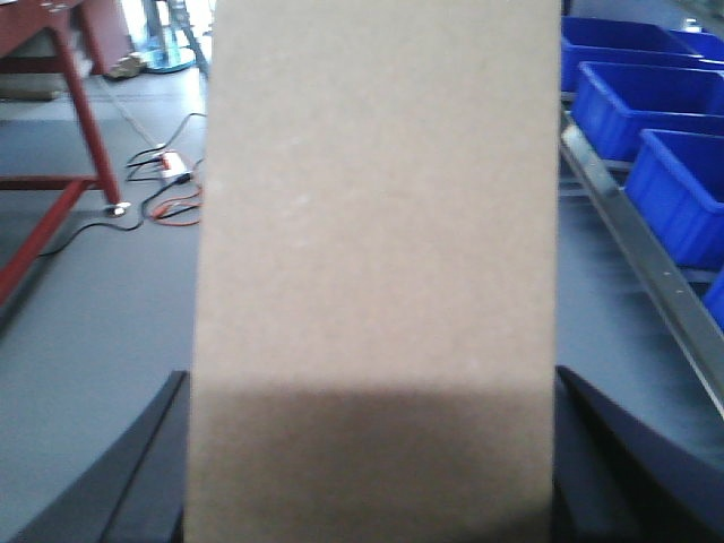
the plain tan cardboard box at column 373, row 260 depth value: 0.077 meters
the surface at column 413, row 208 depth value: 0.078 meters
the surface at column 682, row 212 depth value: 1.027 meters
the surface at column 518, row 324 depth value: 0.077 meters
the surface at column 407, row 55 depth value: 0.080 meters
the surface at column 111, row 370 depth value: 1.482 meters
